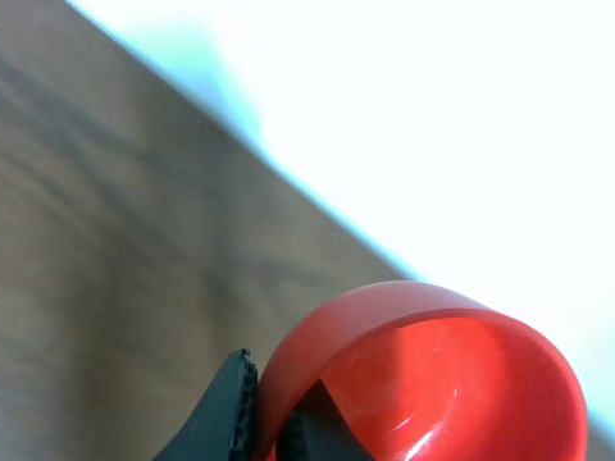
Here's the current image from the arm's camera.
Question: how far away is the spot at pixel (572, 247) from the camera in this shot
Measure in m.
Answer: about 0.361 m

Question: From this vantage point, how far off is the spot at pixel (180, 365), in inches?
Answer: about 10.8 in

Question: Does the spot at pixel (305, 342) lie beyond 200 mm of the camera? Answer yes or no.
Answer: no

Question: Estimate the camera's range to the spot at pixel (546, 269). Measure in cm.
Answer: about 39.4 cm

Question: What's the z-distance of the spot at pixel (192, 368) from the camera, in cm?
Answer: about 27.9 cm

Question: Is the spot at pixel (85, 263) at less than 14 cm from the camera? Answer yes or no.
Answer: no

